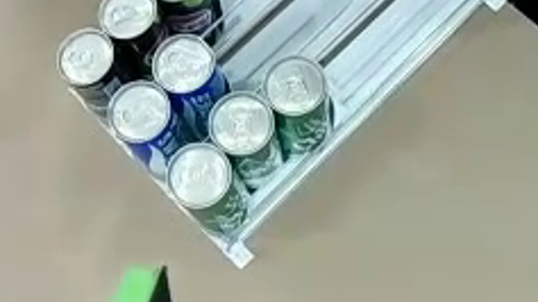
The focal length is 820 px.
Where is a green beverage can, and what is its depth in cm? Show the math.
Location: (205, 187)
Endpoints: (181, 206), (235, 177)
Apparent size = sqrt((235 - 181)^2 + (206 - 177)^2) = 61 px
Real size: about 4.8 cm
Depth = focal length * real size / apparent size = 820 * 4.8 / 61 = 64.5 cm
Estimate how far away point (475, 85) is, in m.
0.797
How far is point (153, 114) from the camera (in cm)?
63.1
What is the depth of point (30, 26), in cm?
81.3
